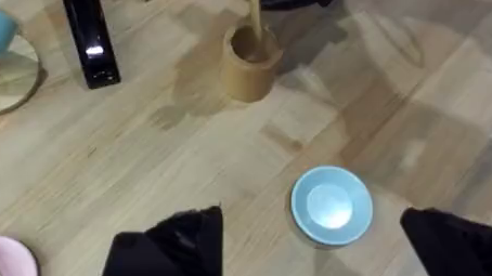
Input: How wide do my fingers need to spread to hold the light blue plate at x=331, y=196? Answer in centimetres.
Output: 7.8 cm
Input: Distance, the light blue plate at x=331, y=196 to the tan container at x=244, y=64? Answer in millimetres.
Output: 153 mm
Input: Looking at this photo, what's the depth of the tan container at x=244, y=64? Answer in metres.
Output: 0.369 m
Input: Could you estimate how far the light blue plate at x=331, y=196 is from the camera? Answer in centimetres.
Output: 38.9 cm
